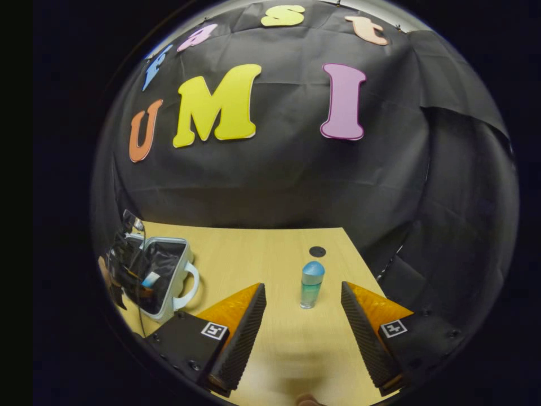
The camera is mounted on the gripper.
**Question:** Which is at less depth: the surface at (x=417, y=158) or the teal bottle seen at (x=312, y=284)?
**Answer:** That would be the teal bottle seen at (x=312, y=284).

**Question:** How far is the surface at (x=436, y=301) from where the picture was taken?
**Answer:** About 42.1 cm from the camera.

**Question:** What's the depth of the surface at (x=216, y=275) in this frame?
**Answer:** I'd say 46.8 cm.

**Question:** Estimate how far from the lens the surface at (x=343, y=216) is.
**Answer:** 66.2 cm or so.

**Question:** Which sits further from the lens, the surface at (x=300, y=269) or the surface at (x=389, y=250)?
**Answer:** The surface at (x=389, y=250).

